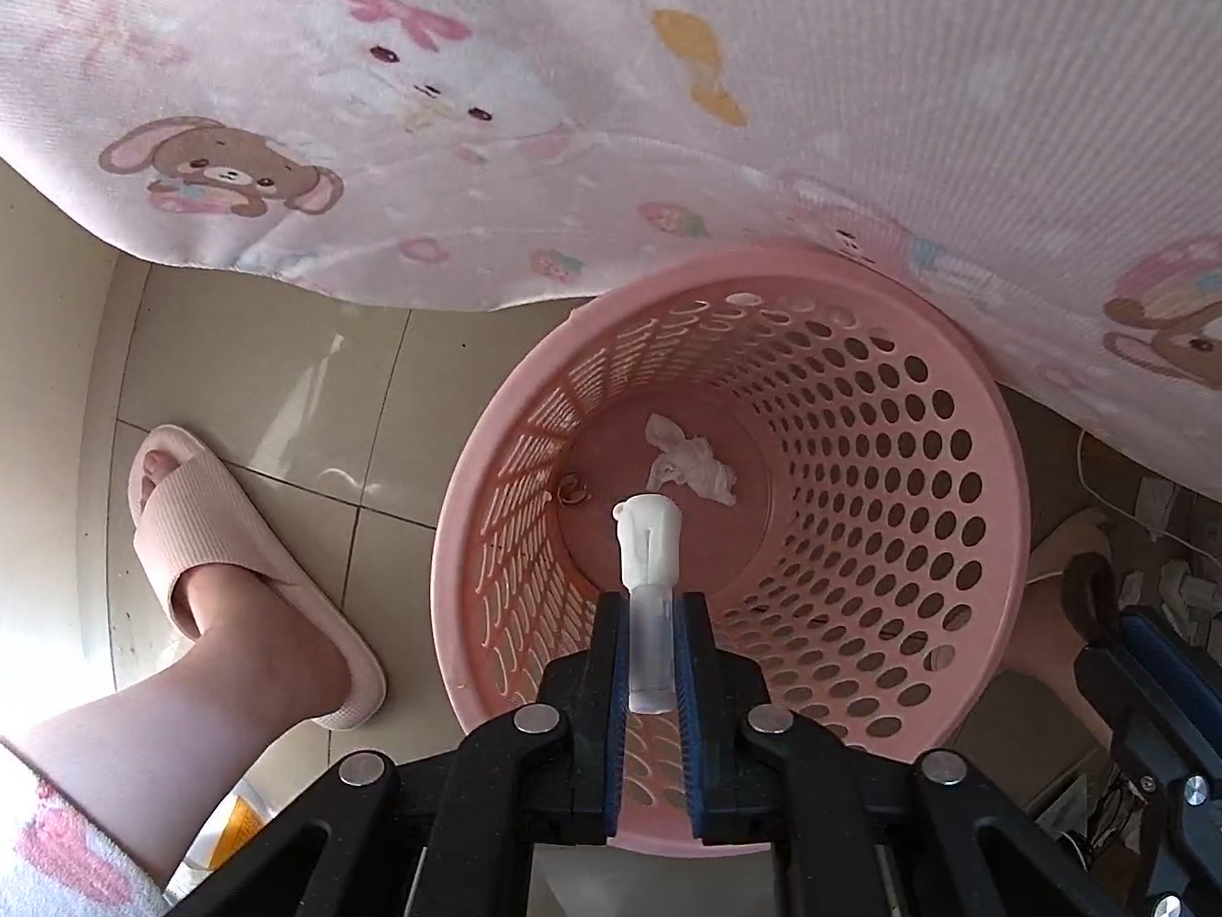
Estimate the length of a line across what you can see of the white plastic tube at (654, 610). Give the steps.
True size ≈ 5.5 cm
Edge pixels: (645, 492), (662, 713)
Size in pixels = √((662 - 645)² + (713 - 492)²) = 222 px
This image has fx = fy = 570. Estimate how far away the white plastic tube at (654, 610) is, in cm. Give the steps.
Depth = focal length · true size / size in pixels = 570 · 5.5 / 222 = 14.1 cm
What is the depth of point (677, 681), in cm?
9.9
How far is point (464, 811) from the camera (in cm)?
5.9
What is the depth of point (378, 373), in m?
0.36
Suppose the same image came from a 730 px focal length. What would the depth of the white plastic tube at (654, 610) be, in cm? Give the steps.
Depth = focal length · true size / size in pixels = 730 · 5.5 / 222 = 18.1 cm
